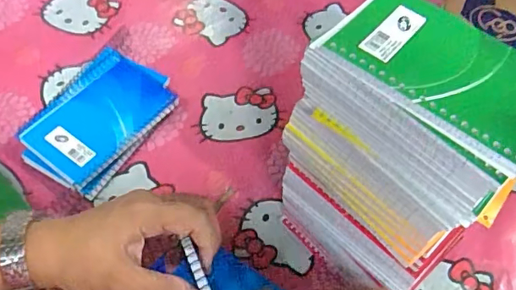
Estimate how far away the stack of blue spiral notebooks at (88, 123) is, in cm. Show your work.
Opposite edges: (145, 66), (47, 176)
True size ≈ 14.8 cm
Apparent size = √((145 - 47)² + (176 - 66)²) = 147 px
Focal length ≈ 500 px
Distance from the camera = focal length · true size / apparent size = 500 · 14.8 / 147 = 50.3 cm
